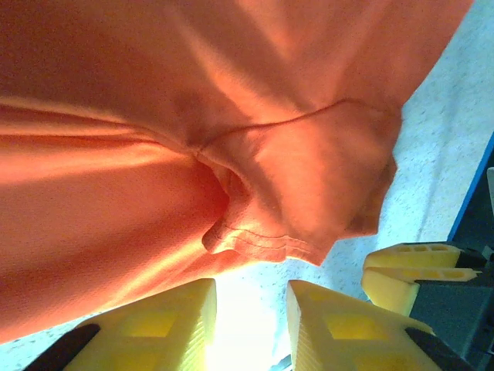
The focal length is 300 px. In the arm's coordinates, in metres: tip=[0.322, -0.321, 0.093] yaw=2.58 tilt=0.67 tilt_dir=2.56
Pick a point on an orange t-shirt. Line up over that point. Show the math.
Orange t-shirt: at (154, 154)
Spot straight below the gripper: (158, 201)
Gap right in the picture: about 0.002 m
Gap up in the picture: about 0.023 m
Picture right, in the arm's axes = (cos(yaw), sin(yaw)) = (cos(2.58), sin(2.58)) = (-0.846, 0.533)
Picture up, in the arm's axes = (-sin(yaw), cos(yaw)) = (-0.533, -0.846)
Move = gap right * picture right + gap up * picture up = 0.002 * (-0.846, 0.533) + 0.023 * (-0.533, -0.846) = (-0.014, -0.018) m
New position = tip + move = (0.322, -0.321) + (-0.014, -0.018) = (0.308, -0.339) m
Length of the move = sqrt((-0.014)^2 + (-0.018)^2) = 0.023 m
Lined up before the move (within 0.02 m)? 0.023 >= 0.02, so no
